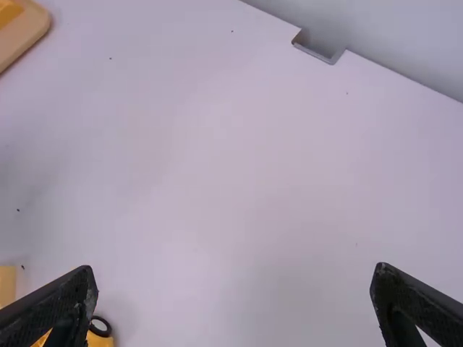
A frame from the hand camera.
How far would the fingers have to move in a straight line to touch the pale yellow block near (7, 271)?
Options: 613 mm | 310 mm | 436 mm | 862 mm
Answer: 310 mm
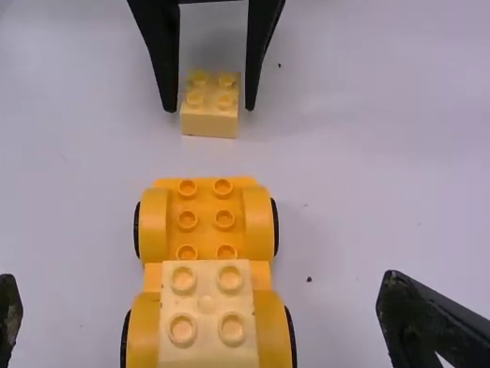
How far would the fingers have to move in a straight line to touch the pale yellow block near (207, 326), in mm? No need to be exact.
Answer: 29 mm
